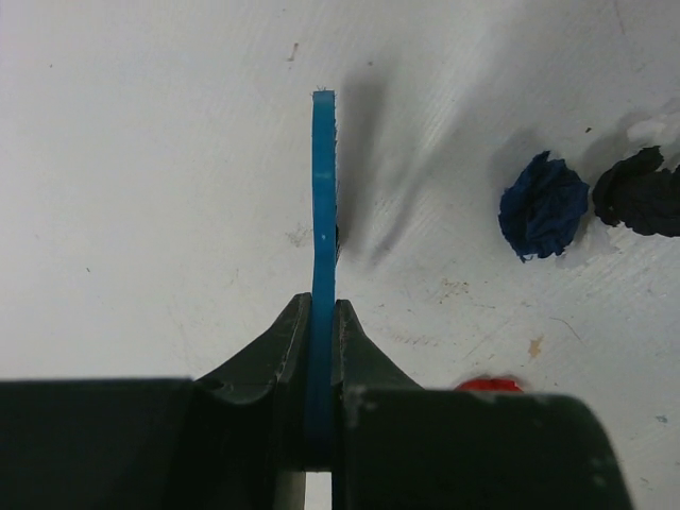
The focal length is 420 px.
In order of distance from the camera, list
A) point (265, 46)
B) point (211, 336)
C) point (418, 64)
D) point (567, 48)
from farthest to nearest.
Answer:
point (211, 336), point (265, 46), point (418, 64), point (567, 48)

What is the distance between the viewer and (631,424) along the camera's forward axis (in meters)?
0.227

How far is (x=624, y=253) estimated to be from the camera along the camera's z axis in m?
0.194

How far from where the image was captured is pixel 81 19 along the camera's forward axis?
0.259 metres

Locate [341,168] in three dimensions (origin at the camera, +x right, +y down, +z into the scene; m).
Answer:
(0.002, -0.051, 0.232)

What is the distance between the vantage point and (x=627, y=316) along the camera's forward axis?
0.205 m

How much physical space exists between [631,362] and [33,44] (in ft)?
1.369

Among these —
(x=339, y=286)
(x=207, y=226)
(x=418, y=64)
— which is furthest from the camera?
(x=207, y=226)

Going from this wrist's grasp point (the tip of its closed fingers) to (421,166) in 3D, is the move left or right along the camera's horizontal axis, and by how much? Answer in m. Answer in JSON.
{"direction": "right", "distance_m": 0.048}

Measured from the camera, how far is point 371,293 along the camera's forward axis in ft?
0.845

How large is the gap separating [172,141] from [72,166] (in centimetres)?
10.6

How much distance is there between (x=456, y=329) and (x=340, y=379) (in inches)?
7.18

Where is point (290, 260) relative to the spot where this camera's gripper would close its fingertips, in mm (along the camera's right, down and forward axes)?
(-26, -16, 122)

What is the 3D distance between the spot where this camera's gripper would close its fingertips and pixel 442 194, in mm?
103

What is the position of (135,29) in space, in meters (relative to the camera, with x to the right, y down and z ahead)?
(-0.121, -0.138, 0.247)

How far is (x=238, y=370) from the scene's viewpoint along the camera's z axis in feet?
0.264

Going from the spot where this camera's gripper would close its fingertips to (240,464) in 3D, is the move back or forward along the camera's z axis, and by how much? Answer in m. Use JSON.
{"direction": "back", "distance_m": 0.100}

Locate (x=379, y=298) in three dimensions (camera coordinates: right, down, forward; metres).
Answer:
(0.026, 0.023, 0.257)

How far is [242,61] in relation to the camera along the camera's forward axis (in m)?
0.229

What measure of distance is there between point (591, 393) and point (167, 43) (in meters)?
0.313

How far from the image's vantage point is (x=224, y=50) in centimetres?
23.0

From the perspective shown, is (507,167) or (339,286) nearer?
(507,167)

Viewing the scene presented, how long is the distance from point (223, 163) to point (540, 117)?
17.9 centimetres

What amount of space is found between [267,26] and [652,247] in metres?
0.216

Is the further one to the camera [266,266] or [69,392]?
[266,266]

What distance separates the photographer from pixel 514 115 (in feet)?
0.619
